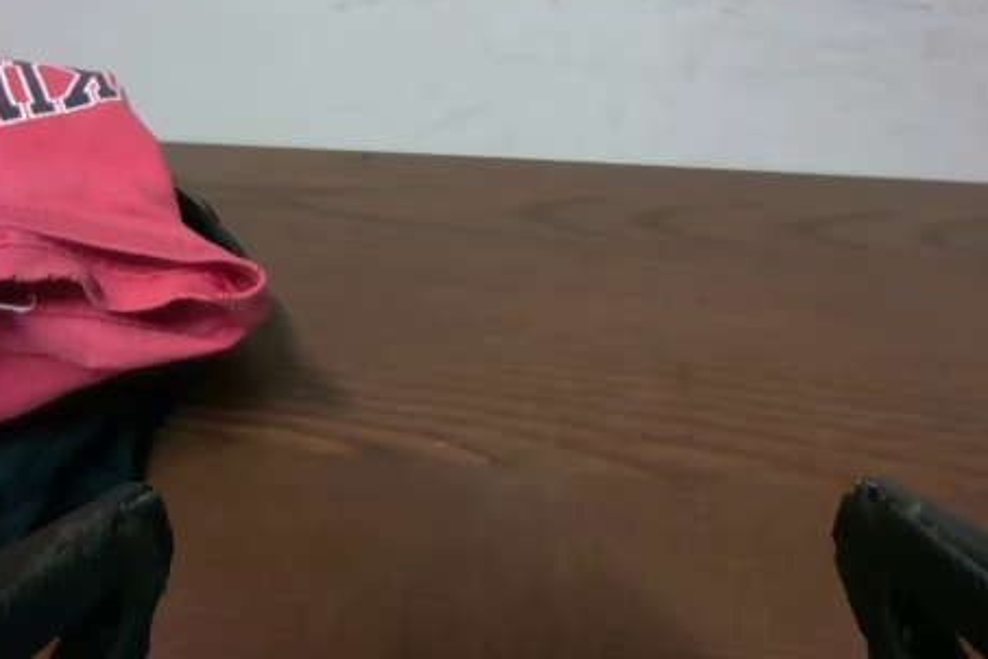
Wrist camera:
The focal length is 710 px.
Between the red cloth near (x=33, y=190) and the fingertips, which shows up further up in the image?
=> In the image, the red cloth near (x=33, y=190) appears further up.
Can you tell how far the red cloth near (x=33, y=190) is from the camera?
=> Maybe 24.2 cm.
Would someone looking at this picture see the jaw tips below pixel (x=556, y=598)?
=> No.
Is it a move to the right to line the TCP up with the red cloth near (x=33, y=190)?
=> no
